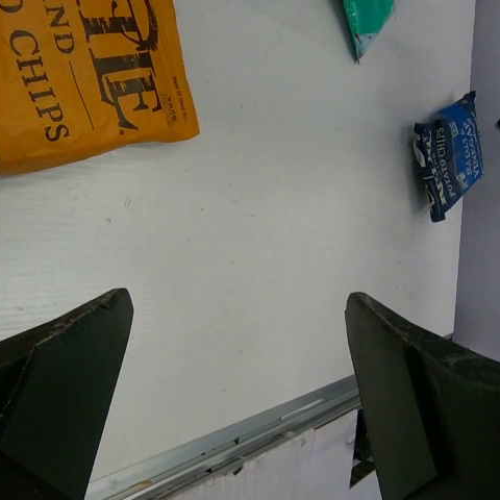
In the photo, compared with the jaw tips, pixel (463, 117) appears higher.
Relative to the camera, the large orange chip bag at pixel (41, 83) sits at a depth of 21.3 centimetres.
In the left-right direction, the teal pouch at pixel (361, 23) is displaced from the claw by 12.5 centimetres right.
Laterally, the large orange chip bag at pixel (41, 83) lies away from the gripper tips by 10.6 centimetres left.
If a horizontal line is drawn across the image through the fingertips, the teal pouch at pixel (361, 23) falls above it.
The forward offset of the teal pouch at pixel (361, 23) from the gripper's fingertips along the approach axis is 40.1 centimetres.
